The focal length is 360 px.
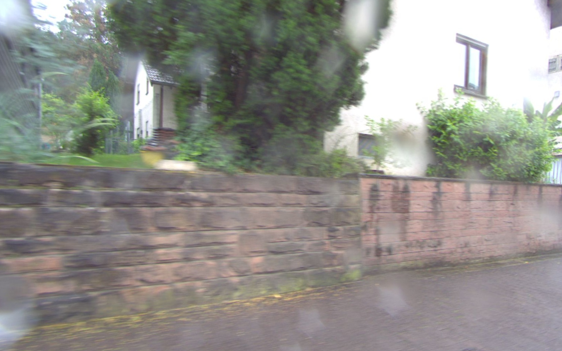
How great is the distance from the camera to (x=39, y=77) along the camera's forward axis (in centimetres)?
419

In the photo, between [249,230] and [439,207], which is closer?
[249,230]

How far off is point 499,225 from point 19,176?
799cm

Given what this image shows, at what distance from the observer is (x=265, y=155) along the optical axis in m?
5.06

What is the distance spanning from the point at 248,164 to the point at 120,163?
2166mm

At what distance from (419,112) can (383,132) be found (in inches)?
54.1

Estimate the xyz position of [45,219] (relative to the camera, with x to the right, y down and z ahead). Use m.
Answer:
(-2.18, 0.39, 3.32)

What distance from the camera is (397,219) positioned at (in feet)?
19.4

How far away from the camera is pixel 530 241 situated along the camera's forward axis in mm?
7998

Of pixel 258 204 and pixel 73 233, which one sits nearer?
pixel 73 233

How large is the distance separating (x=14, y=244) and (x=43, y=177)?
634 millimetres

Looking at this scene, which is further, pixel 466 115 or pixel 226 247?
pixel 466 115

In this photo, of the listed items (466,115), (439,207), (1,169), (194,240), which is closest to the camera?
(1,169)

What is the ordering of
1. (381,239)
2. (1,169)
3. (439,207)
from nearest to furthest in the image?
(1,169)
(381,239)
(439,207)

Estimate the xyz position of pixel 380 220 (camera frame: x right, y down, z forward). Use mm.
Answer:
(1545, 672, 5699)

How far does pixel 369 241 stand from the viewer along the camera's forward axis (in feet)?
18.3

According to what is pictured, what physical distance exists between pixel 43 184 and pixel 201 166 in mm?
1636

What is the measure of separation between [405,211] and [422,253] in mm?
795

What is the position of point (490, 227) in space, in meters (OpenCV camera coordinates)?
(4.13, 0.99, 7.23)

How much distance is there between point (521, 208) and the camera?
783 cm

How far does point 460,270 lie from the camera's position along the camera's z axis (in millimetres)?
6247

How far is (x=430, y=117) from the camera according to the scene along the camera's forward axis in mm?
8184

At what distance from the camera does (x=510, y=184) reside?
24.9 ft
